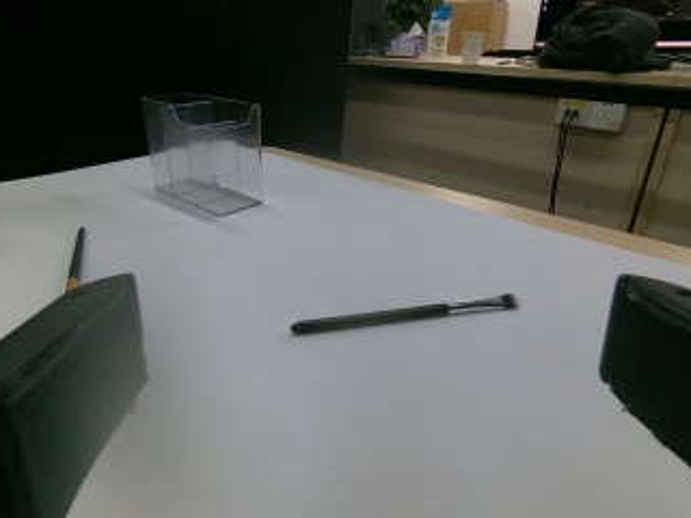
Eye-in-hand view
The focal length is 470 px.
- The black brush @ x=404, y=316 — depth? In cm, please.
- 29.9cm
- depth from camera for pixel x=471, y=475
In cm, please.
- 19.5cm
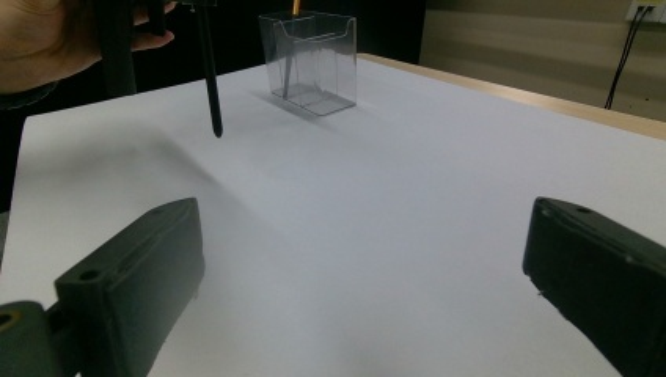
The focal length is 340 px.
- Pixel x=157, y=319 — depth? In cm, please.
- 6.8cm
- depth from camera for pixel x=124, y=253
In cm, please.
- 6.1cm
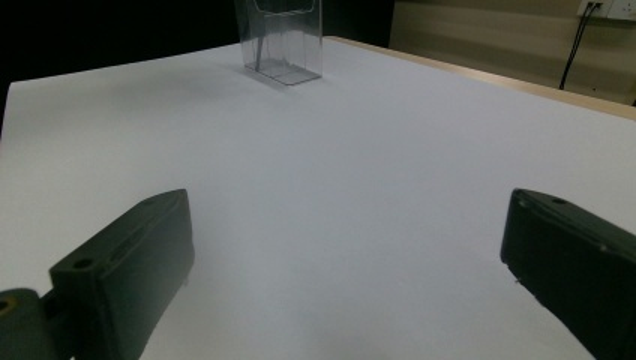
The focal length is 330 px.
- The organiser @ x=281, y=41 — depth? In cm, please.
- 39.0cm
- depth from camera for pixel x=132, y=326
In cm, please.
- 6.3cm
